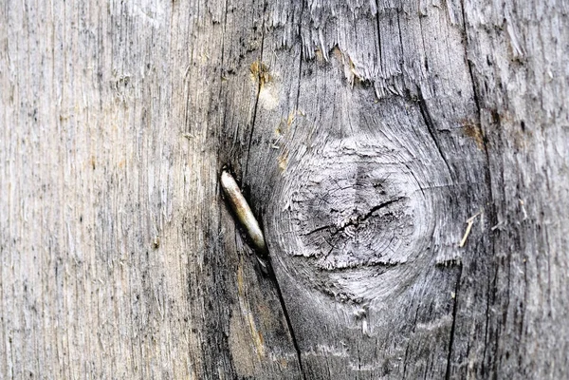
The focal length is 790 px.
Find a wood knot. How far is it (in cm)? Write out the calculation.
Position in the image: (354, 219)
Edges: (327, 294), (380, 143)
Size in the image = √((380 − 327)² + (294 − 143)²) = 160 px
True size ≈ 3.2 cm
Depth = focal length × true size / size in the image = 790 × 3.2 / 160 = 15.8 cm
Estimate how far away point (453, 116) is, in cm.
15.7
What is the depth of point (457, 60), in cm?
15.6
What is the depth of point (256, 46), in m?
0.164
